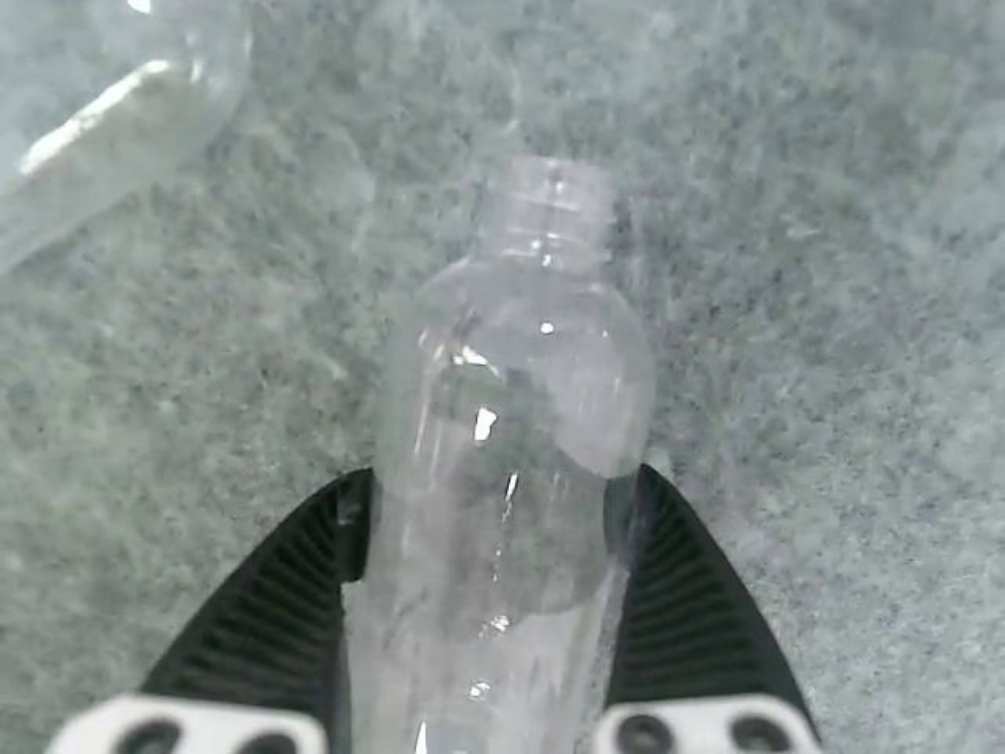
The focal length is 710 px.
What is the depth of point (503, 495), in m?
0.13
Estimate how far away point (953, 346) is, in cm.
13.7
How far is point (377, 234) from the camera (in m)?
0.12
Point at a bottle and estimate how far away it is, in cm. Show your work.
Pixel: (518, 407)
Opposite edges: (377, 444), (634, 483)
Span in the image = √((634 − 377)² + (483 − 444)²) = 260 px
Actual span ≈ 4.7 cm
Distance = focal length × actual span ÷ span in the image = 710 × 4.7 ÷ 260 = 12.8 cm
